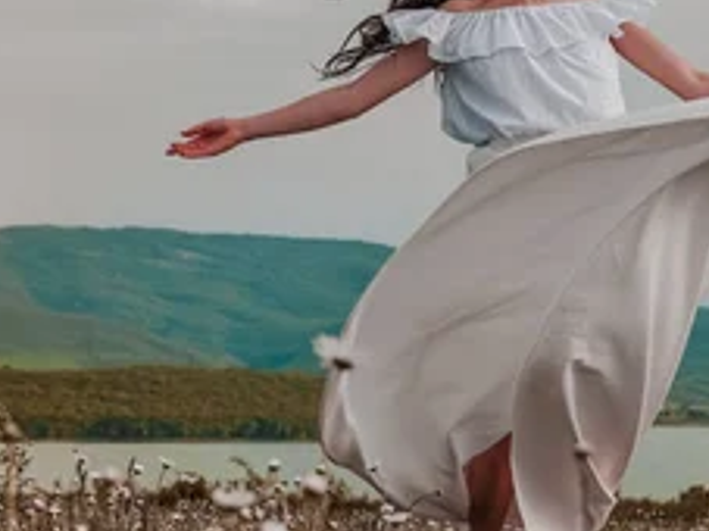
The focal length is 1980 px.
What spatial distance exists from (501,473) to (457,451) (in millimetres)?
251

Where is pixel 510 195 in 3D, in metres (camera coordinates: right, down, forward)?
(0.63, -0.28, 8.03)

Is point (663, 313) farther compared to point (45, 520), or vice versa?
point (45, 520)

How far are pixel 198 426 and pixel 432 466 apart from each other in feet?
99.7

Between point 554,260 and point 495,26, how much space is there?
118 centimetres

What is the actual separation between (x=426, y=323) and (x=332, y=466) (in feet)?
2.72

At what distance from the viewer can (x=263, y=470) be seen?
6.15 m

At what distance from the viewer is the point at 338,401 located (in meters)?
8.29

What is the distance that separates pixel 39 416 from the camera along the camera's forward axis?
113 feet

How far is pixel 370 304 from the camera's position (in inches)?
327

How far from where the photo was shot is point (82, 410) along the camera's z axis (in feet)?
124

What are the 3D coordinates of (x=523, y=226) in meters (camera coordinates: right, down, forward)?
(0.68, -0.16, 7.97)

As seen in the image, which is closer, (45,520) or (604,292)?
(604,292)

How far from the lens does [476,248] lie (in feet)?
26.6

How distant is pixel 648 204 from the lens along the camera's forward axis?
7.67 meters

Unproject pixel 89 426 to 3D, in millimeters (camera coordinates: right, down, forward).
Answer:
(-4944, 2995, 36823)

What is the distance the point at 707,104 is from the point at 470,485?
1916 mm

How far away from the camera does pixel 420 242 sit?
8.26 m

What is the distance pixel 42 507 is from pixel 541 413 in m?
3.09

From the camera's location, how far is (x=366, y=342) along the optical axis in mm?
8275
